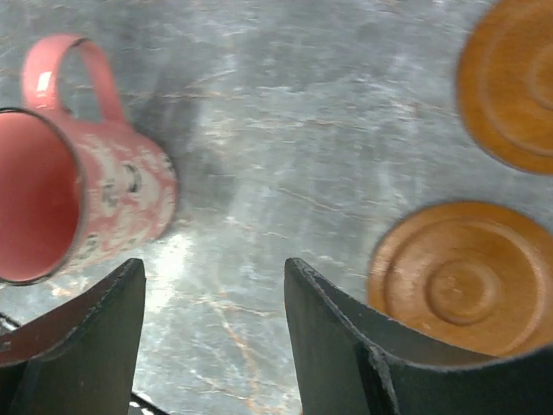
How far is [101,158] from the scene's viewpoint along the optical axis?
0.680 feet

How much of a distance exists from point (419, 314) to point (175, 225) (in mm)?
170

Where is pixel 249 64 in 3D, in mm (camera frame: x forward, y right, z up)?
(290, -19, 94)

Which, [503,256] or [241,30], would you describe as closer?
[503,256]

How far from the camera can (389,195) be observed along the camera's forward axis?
28.3cm

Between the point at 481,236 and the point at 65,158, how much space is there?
0.790ft

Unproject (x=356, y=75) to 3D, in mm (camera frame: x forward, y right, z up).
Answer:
(281, 48, 82)

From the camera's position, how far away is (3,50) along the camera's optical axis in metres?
0.319

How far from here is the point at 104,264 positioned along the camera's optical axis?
0.318 meters

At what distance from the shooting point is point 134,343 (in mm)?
123

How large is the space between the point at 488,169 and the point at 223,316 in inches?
7.57

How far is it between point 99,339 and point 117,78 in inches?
10.33

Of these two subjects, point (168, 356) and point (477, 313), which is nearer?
point (477, 313)

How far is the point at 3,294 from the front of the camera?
1.100 feet

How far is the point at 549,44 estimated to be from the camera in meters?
0.259

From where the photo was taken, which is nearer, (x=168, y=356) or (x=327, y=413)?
(x=327, y=413)

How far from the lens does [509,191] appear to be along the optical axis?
273 millimetres

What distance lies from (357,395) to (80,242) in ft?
0.520

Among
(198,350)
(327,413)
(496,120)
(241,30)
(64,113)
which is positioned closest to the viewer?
(327,413)

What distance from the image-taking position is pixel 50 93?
0.197 metres

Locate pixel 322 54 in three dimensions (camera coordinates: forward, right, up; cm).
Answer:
(28.3, 2.8, 9.6)

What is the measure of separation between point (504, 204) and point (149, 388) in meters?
0.272

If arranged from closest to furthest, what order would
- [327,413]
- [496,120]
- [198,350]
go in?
1. [327,413]
2. [496,120]
3. [198,350]
